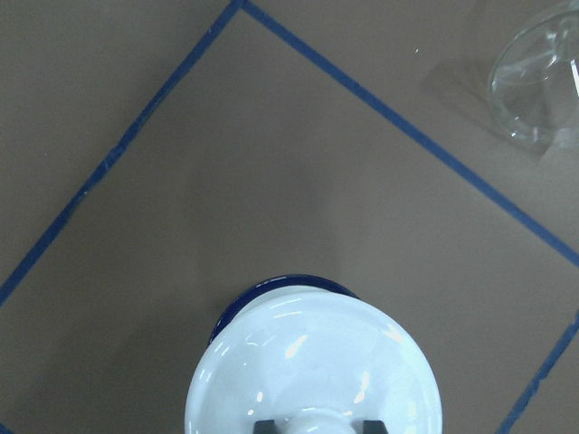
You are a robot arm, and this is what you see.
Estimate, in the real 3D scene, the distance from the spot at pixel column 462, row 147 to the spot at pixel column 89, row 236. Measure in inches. 12.6 in
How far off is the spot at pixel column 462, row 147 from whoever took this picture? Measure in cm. 36.0 cm
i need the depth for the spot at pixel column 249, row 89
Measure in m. 0.356 m
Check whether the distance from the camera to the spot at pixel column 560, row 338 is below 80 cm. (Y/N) Y
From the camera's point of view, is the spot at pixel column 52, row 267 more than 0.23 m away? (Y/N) Y
